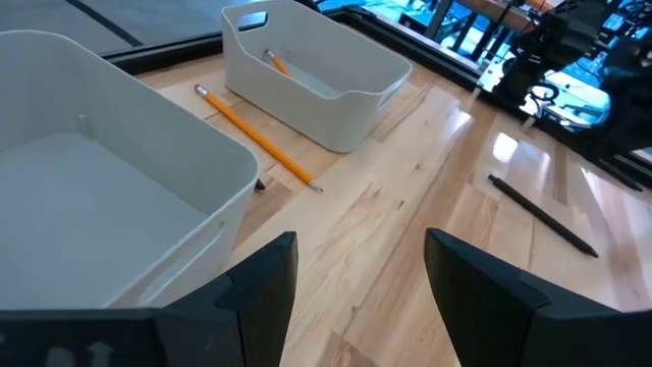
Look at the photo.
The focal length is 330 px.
State whether the pencil located at (263, 142) appears left or right of the gripper.
[A] left [B] right
A
Tool tip moves 0.1 meters along its heading. Still short of the pencil located at (263, 142) afterwards?
[A] No [B] Yes
B
